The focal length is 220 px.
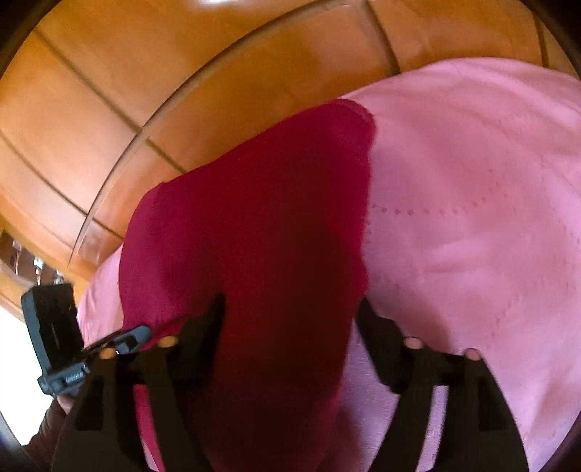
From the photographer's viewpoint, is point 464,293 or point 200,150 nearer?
point 464,293

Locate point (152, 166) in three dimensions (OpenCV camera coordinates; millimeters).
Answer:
(-300, -180, 404)

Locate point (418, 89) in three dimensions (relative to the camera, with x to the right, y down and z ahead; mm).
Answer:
(126, -156, 153)

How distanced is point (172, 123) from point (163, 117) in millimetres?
22

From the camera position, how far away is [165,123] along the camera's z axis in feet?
1.083

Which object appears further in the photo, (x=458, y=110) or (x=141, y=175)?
(x=141, y=175)

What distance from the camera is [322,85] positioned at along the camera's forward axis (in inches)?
12.05

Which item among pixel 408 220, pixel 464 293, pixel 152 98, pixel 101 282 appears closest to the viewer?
pixel 464 293

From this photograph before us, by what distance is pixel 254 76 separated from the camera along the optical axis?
29.0 cm

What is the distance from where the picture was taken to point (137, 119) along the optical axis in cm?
30.1

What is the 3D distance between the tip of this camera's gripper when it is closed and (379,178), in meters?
0.101

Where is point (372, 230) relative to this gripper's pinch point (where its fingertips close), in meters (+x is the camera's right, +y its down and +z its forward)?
(0.046, -0.047, -0.006)

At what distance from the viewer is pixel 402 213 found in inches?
4.61

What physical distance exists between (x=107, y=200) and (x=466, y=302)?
71.5cm

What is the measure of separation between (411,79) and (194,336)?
0.288m

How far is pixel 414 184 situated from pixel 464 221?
0.129ft

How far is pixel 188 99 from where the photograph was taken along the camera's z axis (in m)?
0.302

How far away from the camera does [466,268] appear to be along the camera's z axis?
0.278ft

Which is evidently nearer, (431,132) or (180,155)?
(431,132)

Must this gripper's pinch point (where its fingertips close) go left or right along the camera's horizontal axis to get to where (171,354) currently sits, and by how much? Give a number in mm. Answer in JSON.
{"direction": "left", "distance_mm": 45}

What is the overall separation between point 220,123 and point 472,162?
15.48 inches

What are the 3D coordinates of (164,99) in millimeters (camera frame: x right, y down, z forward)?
(-218, -259, 283)

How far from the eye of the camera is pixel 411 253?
105mm

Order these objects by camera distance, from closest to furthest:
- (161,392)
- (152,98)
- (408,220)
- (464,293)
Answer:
(161,392), (464,293), (408,220), (152,98)

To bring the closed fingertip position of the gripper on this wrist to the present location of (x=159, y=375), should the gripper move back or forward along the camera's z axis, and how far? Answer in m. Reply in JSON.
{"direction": "back", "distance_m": 0.074}

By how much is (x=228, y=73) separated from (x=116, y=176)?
361 millimetres

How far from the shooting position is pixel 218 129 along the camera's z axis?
1.196 feet
